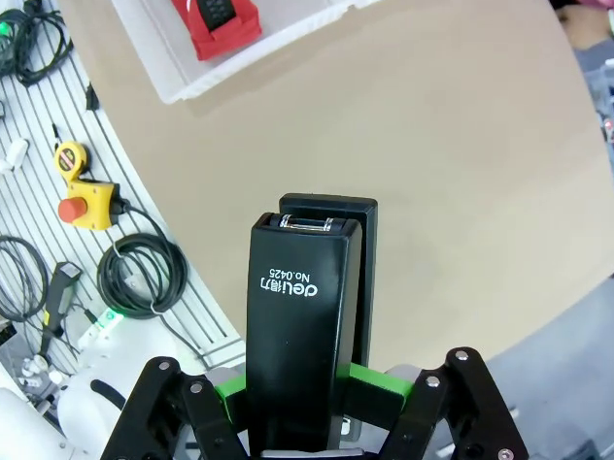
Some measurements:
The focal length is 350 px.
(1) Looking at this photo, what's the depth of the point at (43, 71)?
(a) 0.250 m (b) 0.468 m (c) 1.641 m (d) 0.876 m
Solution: b
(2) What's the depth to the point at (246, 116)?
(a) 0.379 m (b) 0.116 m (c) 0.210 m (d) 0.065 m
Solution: a
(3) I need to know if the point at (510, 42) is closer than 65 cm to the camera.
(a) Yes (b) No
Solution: a
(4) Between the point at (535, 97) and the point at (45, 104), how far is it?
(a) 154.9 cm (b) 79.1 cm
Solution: b
